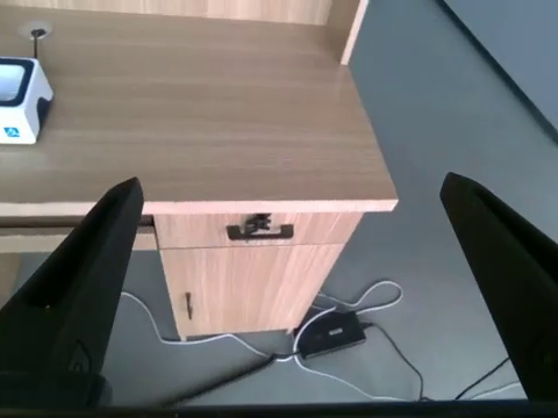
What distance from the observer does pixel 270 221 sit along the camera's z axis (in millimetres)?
539

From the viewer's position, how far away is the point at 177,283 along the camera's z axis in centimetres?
67.0

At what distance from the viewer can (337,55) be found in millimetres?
685

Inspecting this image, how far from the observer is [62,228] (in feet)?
1.603
